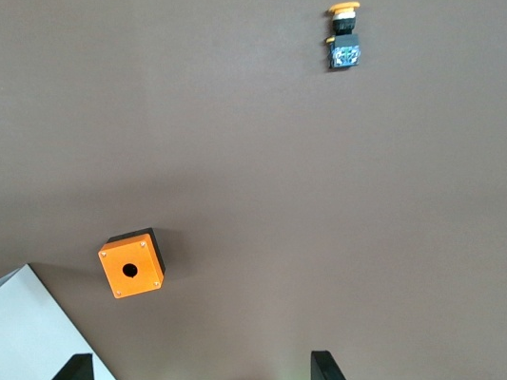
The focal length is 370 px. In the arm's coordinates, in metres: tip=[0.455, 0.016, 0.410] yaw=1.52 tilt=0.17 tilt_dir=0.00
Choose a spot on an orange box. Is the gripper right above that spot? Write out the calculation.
Orange box: pixel (131, 266)
Spot straight below the gripper: (214, 186)
Offset right in the picture ≈ -0.122 m
Offset up in the picture ≈ -0.105 m
Picture right, in the arm's axes = (cos(yaw), sin(yaw)) = (cos(1.52), sin(1.52)) = (0.051, 0.999)
Picture up, in the arm's axes = (-sin(yaw), cos(yaw)) = (-0.999, 0.051)
Move = offset right × picture right + offset up × picture up = -0.122 × (0.051, 0.999) + (-0.105) × (-0.999, 0.051) = (0.099, -0.127) m
New position = tip + move = (0.455, 0.016) + (0.099, -0.127) = (0.554, -0.111) m
Distance to move = √(0.099² + (-0.127)²) = 0.161 m
Lined up (within 0.02 m)? 0.161 ≥ 0.02, so no
